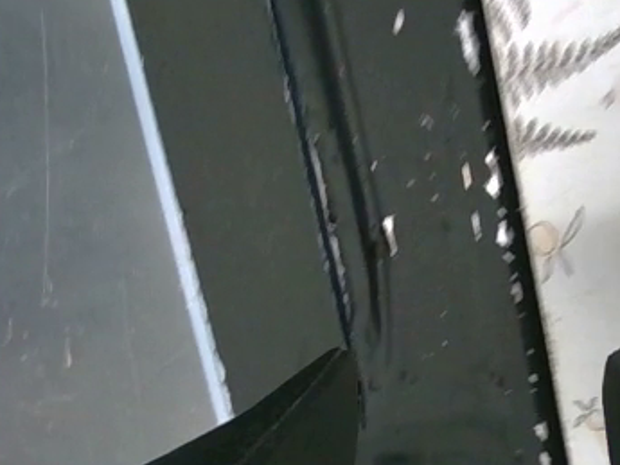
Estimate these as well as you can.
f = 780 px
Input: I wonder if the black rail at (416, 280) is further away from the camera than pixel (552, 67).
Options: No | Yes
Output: Yes
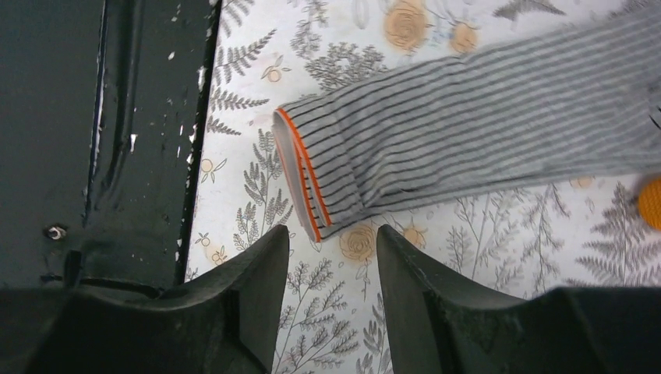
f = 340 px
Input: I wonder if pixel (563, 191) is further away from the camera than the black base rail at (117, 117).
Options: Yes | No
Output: Yes
